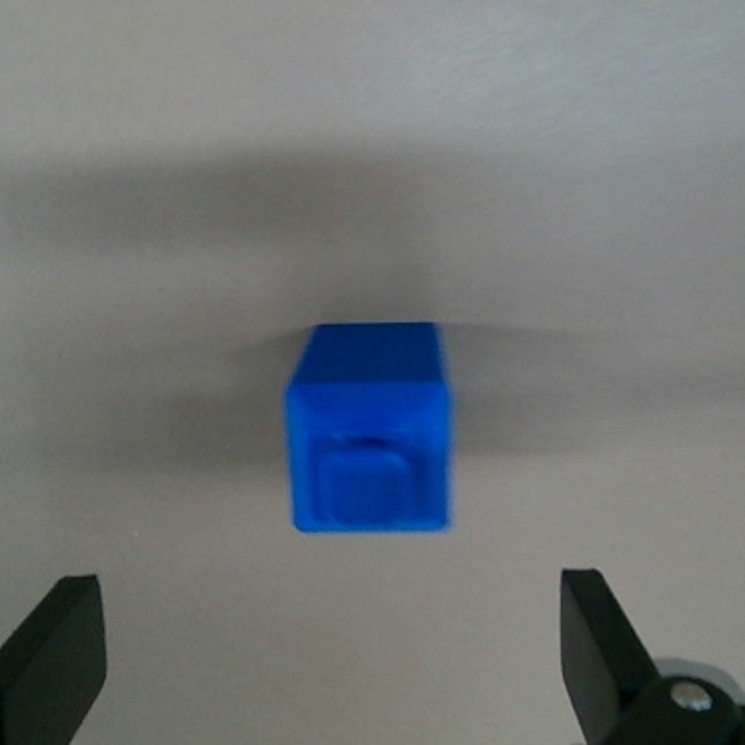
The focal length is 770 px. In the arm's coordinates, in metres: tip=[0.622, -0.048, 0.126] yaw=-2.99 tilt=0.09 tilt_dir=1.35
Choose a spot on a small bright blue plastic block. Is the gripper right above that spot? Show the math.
Small bright blue plastic block: pixel (367, 399)
Spot straight below the gripper: (359, 452)
Error right in the image ≈ 0.002 m
Error up in the image ≈ 0.013 m
Image right, in the arm's axes = (cos(yaw), sin(yaw)) = (cos(-2.99), sin(-2.99)) = (-0.989, -0.151)
Image up, in the arm's axes = (-sin(yaw), cos(yaw)) = (0.151, -0.989)
Move = error right × image right + error up × image up = 0.002 × (-0.989, -0.151) + 0.013 × (0.151, -0.989) = (0.000, -0.013) m
Target = tip + move = (0.622, -0.048) + (0.000, -0.013) = (0.622, -0.061) m
Length of the move = √(0.000² + (-0.013)²) = 0.013 m
Lined up (within 0.02 m)? 0.013 < 0.02, so yes
